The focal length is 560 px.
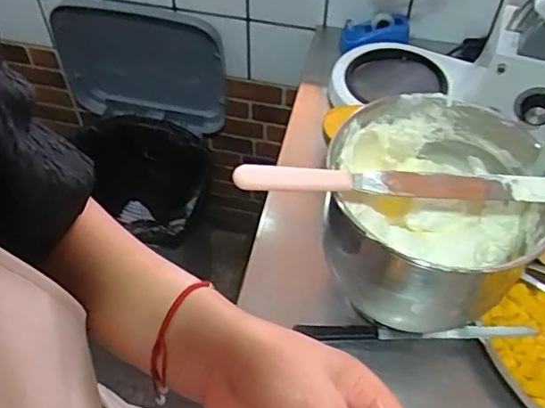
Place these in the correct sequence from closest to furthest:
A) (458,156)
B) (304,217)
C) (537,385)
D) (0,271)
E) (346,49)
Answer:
(0,271) → (537,385) → (458,156) → (346,49) → (304,217)

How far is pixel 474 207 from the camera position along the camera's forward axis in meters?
0.62

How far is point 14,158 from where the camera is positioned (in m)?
0.26

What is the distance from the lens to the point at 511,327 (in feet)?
2.11

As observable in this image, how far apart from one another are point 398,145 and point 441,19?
544 millimetres

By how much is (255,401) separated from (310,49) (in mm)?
898

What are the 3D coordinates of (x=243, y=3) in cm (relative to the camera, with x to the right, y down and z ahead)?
(-5.5, -38.0, 106.2)

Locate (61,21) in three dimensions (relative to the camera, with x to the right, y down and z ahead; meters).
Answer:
(-0.438, -0.380, 1.176)

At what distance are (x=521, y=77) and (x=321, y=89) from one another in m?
0.45

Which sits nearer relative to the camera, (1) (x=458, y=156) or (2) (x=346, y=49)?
(1) (x=458, y=156)

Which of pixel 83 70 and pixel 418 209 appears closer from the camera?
pixel 418 209

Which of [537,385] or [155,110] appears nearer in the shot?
[537,385]

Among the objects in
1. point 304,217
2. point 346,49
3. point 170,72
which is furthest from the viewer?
point 304,217

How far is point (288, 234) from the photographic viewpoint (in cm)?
150.9

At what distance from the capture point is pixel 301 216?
58.31 inches

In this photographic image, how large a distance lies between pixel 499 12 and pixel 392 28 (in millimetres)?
193

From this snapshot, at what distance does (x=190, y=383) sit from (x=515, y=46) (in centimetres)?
67.9

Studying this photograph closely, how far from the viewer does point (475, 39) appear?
1019 millimetres

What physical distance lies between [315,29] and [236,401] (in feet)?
2.91

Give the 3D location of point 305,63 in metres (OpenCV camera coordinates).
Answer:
(0.066, -0.280, 1.118)

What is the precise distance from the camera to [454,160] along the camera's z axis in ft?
2.20

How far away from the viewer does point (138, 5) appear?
1.11 metres

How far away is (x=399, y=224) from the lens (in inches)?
24.09
